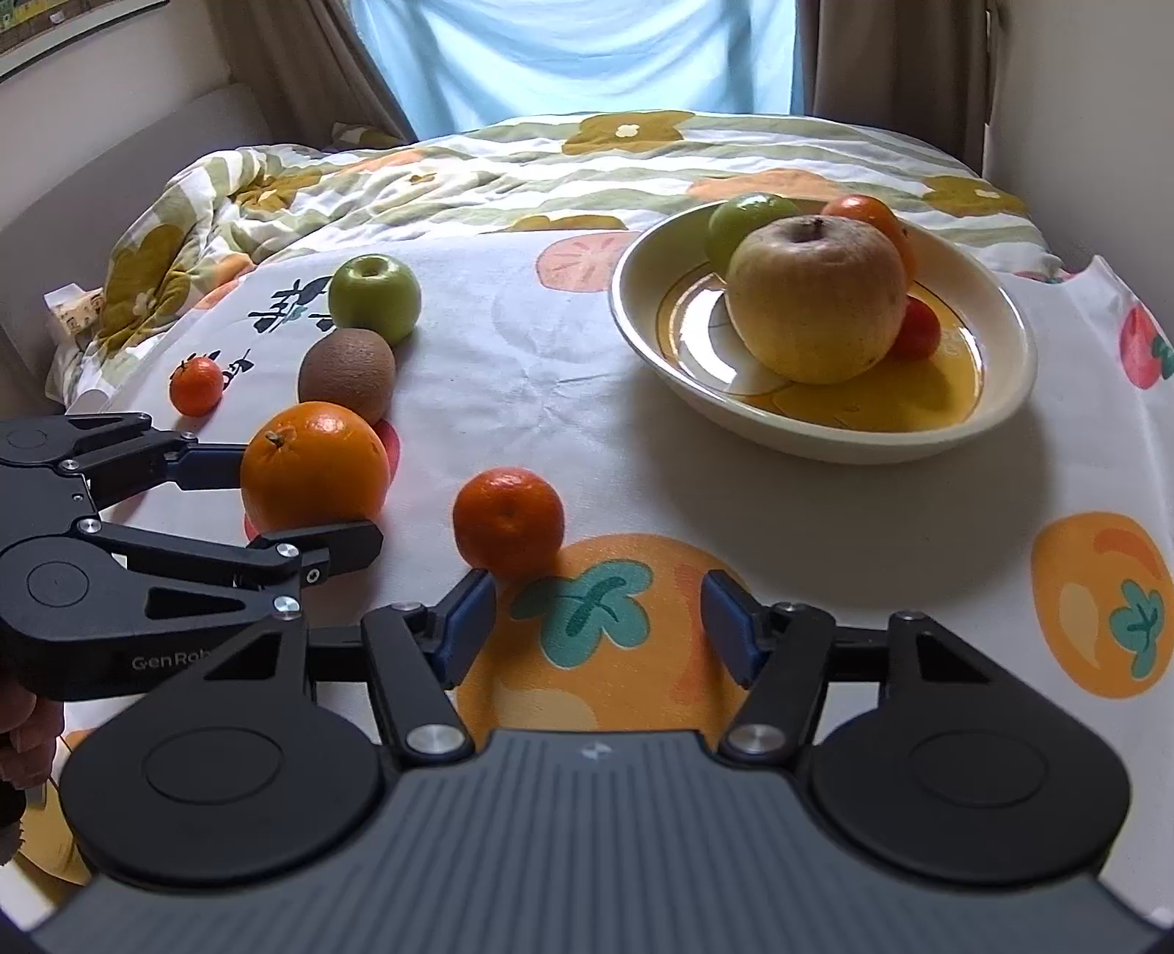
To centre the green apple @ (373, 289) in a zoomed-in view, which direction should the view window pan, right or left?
left
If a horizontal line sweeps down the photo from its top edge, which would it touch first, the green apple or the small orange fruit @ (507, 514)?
the green apple
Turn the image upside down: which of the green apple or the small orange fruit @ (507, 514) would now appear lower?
the green apple
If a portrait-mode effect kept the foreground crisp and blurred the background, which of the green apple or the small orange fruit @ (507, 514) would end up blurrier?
the green apple
